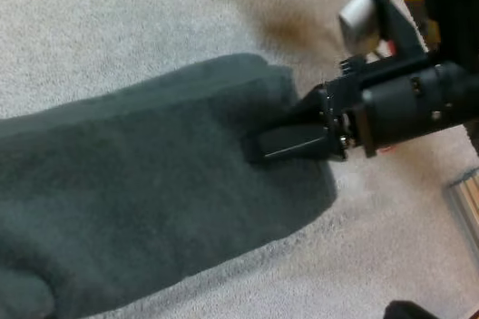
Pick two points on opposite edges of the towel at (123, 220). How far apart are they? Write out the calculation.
Real size ≈ 14.4 cm
Edges: (88, 99), (146, 295)
Size in the image = √((146 - 88)² + (295 - 99)²) = 204 px
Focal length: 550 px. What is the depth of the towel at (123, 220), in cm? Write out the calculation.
Distance = focal length · real size / size in the image = 550 · 14.4 / 204 = 38.8 cm
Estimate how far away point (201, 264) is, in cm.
40.0
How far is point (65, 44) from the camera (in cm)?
39.5
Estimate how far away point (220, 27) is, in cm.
47.3
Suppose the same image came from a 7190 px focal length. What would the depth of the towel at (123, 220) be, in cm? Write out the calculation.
Distance = focal length · real size / size in the image = 7190 · 14.4 / 204 = 507.5 cm
